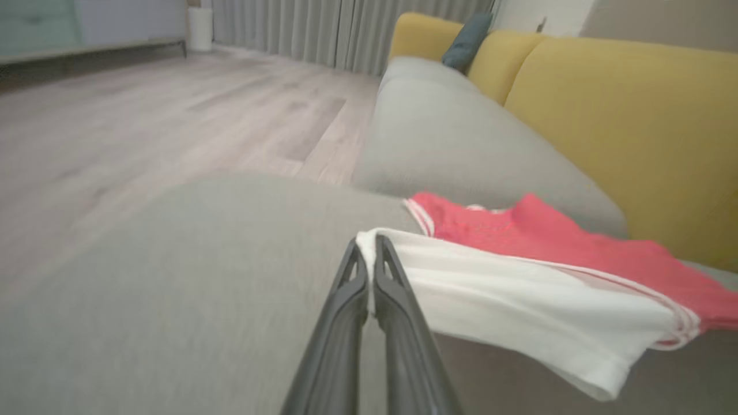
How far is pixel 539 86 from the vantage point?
109.9 cm

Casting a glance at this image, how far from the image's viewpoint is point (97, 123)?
1143 mm

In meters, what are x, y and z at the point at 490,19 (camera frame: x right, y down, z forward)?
(0.855, -1.410, 1.937)

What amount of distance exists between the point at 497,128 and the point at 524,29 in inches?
74.76

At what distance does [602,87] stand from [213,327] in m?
1.057

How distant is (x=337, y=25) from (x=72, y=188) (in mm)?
3115

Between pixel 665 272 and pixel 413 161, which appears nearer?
pixel 665 272

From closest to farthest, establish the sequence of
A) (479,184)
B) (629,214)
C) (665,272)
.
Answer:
(665,272) < (479,184) < (629,214)

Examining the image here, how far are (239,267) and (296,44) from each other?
12.103 ft

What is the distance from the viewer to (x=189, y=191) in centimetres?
31.7

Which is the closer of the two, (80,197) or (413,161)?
(413,161)

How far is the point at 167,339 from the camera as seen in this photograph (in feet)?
0.564

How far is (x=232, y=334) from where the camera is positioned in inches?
7.10

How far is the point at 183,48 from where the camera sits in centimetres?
240.3

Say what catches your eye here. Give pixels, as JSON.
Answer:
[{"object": "garment", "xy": [565, 242]}]

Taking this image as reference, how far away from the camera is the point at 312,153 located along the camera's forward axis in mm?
1292

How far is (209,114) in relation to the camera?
142.6 cm

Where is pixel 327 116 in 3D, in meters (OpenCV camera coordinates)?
(-0.258, -0.648, 1.769)
